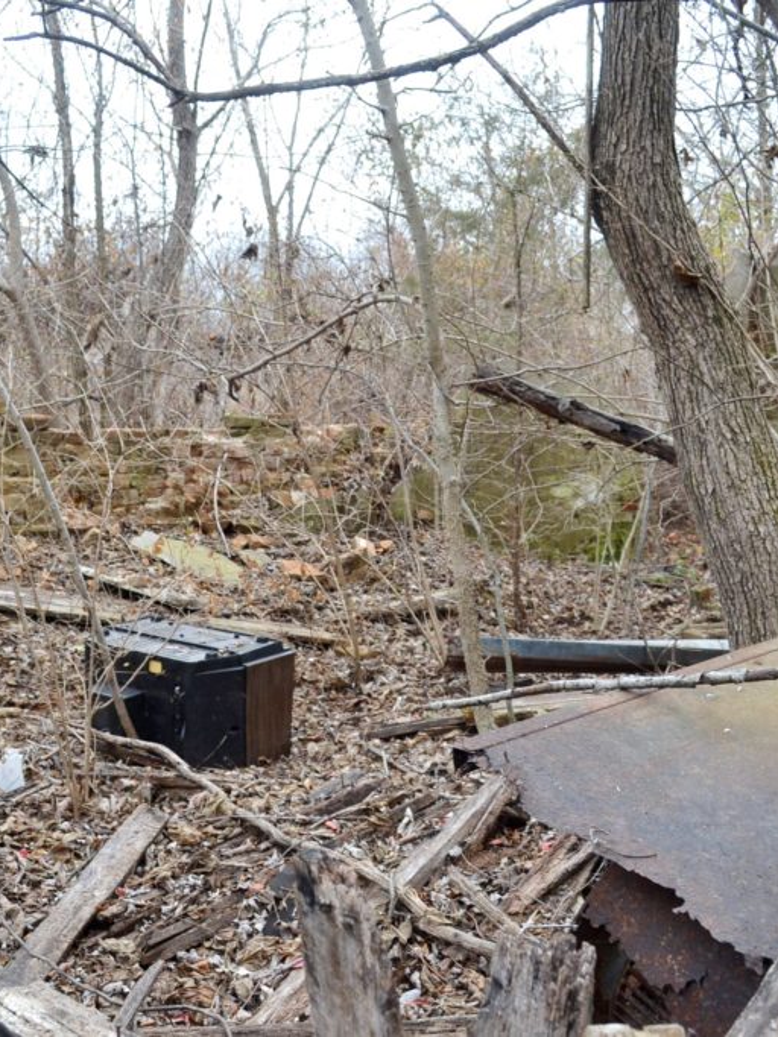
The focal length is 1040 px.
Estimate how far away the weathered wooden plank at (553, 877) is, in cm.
276.4
